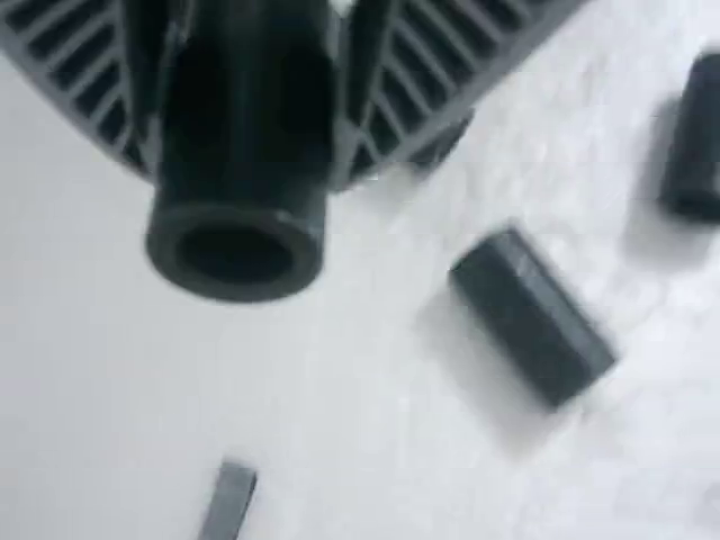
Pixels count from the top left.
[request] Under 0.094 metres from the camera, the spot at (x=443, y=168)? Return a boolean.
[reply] false
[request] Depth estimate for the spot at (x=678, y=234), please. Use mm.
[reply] 208 millimetres or so.
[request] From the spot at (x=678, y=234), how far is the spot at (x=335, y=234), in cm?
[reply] Around 14.0 centimetres.
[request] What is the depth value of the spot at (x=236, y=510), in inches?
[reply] Looks like 9.3 inches.
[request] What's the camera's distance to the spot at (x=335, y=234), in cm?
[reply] Looks like 21.0 centimetres.
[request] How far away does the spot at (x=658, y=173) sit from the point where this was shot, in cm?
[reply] It's roughly 20.1 centimetres from the lens.
